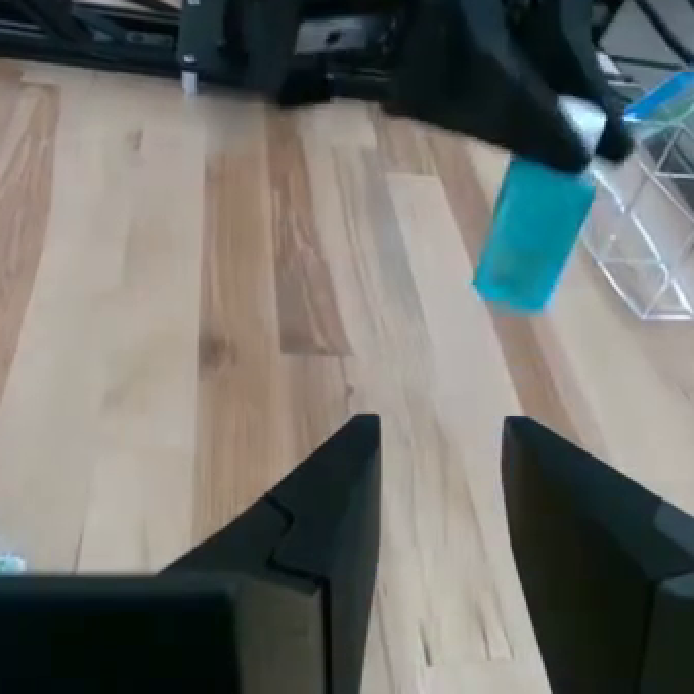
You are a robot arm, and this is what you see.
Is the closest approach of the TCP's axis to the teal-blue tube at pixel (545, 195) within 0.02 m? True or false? false
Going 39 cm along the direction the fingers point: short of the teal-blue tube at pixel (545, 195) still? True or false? false
